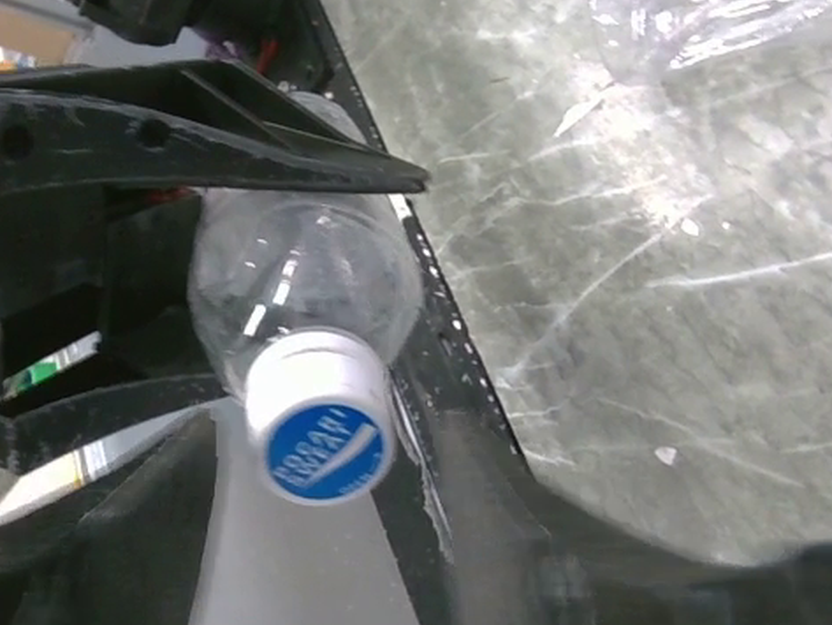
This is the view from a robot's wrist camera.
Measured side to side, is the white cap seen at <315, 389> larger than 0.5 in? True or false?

true

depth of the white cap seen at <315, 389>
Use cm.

Maybe 13.3 cm.

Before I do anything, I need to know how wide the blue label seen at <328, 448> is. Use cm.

I'd estimate 2.3 cm.

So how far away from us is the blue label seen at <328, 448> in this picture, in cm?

The camera is 13.6 cm from the blue label seen at <328, 448>.

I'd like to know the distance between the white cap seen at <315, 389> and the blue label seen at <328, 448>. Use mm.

Straight line: 12 mm.

